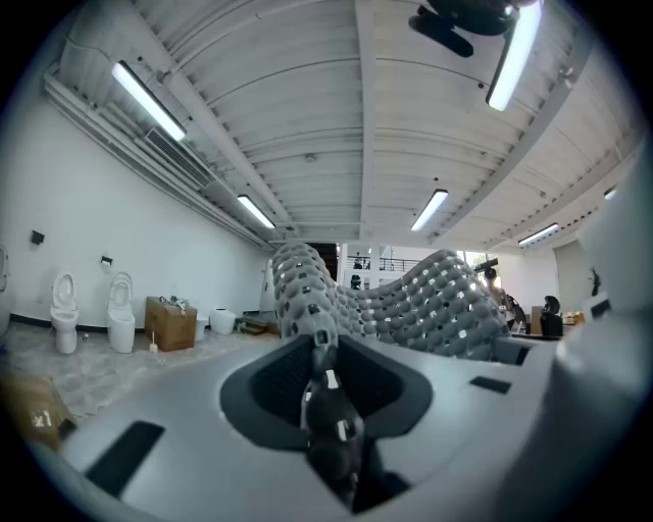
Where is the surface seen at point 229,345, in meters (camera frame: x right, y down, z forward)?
(-1.779, 1.580, 2.384)

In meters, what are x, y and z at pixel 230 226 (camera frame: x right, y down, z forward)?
(-2.283, -0.820, 3.333)

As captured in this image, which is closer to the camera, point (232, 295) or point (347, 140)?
point (347, 140)

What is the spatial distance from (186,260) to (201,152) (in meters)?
2.029

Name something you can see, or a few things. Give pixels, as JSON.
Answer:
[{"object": "mat", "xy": [408, 297]}]

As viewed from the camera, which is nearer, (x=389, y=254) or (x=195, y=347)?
(x=195, y=347)

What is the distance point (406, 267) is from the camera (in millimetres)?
9006

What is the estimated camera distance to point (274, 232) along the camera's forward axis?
414.2cm

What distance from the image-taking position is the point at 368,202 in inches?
105.48

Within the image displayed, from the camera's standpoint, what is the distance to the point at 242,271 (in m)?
4.168

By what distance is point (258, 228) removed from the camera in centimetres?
416.3

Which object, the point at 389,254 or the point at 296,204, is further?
the point at 389,254

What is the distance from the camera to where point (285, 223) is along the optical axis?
3573mm

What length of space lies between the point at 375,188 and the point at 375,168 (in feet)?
1.358

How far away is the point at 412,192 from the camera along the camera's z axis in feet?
7.234

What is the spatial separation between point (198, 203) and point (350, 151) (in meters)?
2.695

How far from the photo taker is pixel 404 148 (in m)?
1.489

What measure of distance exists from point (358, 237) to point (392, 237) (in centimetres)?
90.9
